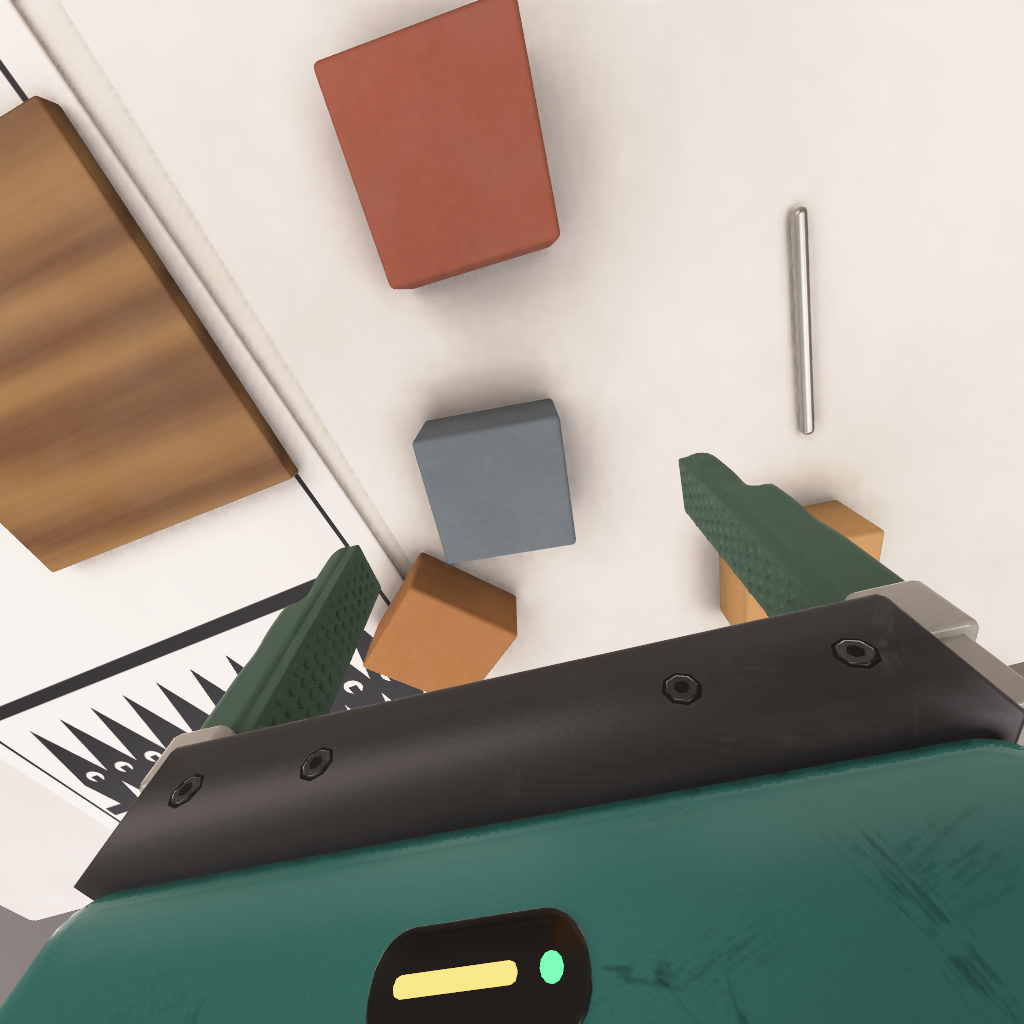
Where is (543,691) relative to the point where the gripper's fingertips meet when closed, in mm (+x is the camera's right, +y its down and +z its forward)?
(2, 20, -92)

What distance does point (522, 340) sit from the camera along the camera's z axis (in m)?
0.283

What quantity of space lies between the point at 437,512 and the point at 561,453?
88 millimetres

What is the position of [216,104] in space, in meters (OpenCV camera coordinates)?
(-0.154, -0.212, 0.229)

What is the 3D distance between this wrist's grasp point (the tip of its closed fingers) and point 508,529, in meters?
0.138

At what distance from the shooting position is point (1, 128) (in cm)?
22.2

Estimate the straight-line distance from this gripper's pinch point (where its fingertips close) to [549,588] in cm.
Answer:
23.0

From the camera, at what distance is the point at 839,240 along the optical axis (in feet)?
0.852

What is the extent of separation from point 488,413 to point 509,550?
92 millimetres

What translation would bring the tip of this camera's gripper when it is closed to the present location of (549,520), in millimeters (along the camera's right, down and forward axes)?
(22, 0, 135)

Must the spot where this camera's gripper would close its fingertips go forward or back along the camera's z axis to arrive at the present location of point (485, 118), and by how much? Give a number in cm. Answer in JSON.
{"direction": "forward", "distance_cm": 4.3}

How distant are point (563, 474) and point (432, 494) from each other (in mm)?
83

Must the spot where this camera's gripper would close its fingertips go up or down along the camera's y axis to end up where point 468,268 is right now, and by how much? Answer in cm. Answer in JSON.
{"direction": "up", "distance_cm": 13.4}

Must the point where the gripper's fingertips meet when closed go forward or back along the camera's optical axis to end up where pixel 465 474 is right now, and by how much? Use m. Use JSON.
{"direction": "forward", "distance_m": 0.120}

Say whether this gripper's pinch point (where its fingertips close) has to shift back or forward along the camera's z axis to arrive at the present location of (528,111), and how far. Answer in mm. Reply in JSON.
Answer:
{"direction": "forward", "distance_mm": 42}

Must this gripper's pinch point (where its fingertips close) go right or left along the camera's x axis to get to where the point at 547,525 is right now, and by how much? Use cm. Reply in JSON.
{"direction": "right", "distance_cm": 2.1}

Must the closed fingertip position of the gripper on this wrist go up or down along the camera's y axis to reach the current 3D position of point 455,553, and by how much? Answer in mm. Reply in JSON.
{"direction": "down", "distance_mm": 23}

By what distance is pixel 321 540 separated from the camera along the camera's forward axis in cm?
34.9

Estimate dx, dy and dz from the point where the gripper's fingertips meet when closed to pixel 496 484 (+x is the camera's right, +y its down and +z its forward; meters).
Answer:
(-0.012, -0.022, 0.123)

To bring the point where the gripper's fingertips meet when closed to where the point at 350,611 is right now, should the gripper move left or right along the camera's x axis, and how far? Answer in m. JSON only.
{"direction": "left", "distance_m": 0.053}
